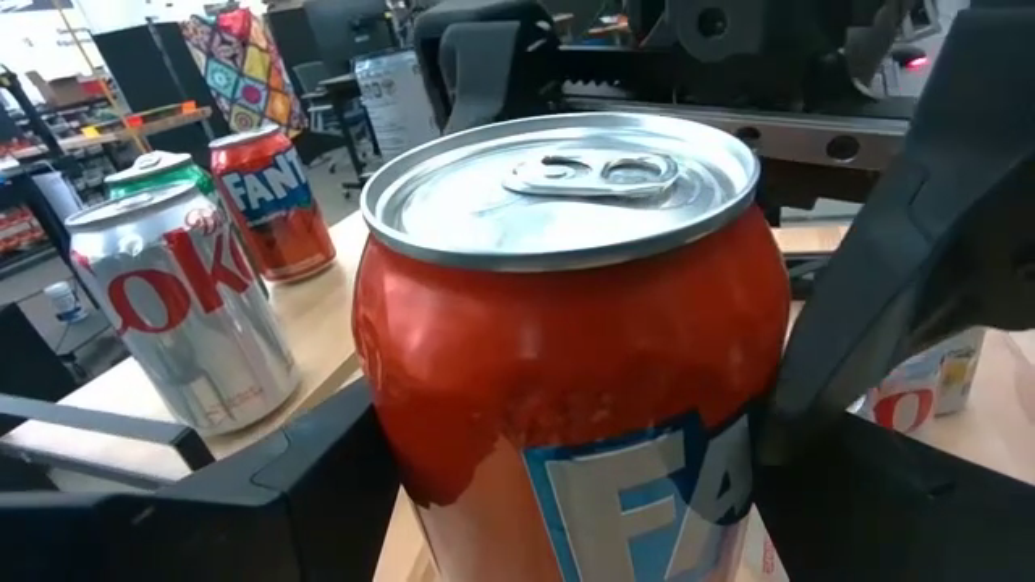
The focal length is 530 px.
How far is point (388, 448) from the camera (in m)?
0.087
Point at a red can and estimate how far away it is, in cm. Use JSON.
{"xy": [256, 164], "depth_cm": 39.8}
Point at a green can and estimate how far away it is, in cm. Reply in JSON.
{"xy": [164, 168], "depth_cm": 33.8}
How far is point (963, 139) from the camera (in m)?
0.078
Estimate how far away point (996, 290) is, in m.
0.096
